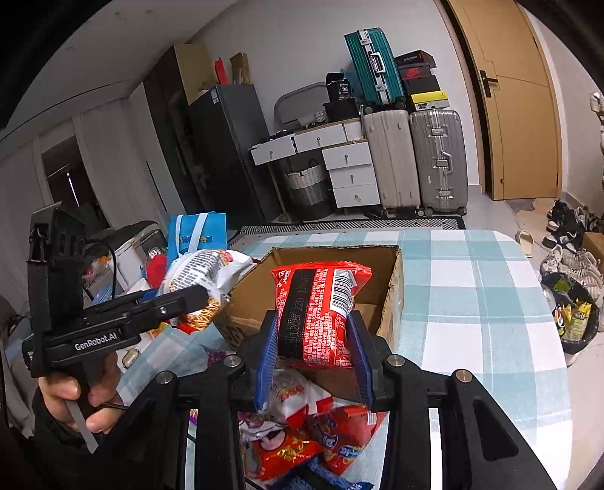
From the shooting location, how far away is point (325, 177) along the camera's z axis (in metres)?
2.014

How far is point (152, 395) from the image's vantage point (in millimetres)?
54

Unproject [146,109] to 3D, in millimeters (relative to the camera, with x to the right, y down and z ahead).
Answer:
(-2419, -2225, 2142)

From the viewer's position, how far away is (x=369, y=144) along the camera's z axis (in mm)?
1534

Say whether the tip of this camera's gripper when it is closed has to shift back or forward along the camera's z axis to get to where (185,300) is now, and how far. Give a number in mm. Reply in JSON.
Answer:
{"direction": "forward", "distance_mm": 57}

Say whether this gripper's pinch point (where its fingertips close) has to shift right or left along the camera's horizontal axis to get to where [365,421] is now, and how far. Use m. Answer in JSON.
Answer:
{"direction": "right", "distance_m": 0.048}

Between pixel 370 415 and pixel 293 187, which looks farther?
pixel 293 187

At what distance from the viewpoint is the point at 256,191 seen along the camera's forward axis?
2.144 meters

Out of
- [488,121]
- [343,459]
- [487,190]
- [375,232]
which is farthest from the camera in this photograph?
[487,190]

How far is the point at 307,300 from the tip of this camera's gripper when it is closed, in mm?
15

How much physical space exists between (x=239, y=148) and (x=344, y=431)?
225.6cm

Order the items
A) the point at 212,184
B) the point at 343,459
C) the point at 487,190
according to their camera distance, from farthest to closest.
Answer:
the point at 212,184 > the point at 487,190 > the point at 343,459

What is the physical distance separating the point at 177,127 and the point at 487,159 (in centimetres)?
344.9

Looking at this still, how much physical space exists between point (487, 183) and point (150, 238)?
3108mm

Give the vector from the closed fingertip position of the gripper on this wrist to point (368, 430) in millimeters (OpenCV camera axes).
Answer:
(52, 126, 46)

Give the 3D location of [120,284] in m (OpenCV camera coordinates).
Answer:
(-0.905, 0.107, 0.807)

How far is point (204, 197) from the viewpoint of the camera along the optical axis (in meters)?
2.643

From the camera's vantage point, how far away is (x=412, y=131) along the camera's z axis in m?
1.361

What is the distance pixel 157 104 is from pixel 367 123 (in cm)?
284.0

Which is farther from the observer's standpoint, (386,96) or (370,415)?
(386,96)

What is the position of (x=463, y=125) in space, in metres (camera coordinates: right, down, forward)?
(1.346, -1.220, 1.476)

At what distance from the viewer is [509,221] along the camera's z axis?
1.265 meters

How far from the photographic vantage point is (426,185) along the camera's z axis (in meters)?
1.513

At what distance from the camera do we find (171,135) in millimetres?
2288

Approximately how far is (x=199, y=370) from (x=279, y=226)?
2005 millimetres

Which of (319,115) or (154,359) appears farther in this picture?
(319,115)

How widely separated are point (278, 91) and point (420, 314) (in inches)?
99.36
